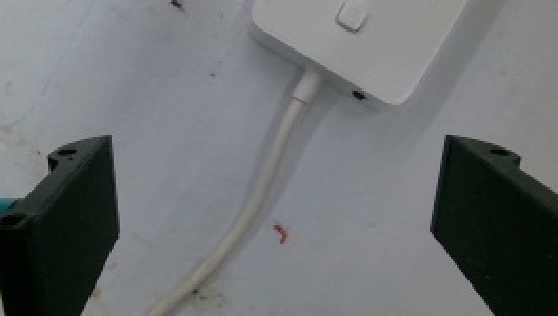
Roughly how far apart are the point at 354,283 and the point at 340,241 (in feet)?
0.08

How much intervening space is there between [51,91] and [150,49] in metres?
0.06

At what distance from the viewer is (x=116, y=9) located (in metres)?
0.24

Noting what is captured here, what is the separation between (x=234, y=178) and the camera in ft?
0.80

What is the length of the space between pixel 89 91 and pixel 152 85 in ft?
0.11

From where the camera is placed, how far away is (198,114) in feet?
0.79

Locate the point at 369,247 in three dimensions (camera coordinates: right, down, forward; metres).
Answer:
(0.047, 0.048, 0.249)

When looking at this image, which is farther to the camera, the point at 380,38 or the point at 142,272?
the point at 142,272

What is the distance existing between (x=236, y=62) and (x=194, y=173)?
64 mm

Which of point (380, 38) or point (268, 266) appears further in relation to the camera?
point (268, 266)

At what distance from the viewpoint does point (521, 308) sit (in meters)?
0.09

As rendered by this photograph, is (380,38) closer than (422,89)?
Yes

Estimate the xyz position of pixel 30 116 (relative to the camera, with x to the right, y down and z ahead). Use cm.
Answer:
(-13.5, -2.2, 23.7)

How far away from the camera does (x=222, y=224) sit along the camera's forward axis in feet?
0.80

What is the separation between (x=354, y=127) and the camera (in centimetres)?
24.7

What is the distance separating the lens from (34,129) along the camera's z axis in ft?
0.78

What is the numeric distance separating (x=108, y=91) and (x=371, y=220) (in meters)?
0.16

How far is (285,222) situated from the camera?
246 millimetres

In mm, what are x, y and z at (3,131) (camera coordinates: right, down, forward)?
(-151, -14, 236)

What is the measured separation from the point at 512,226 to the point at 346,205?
0.522 ft

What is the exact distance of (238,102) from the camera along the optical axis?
24.3cm
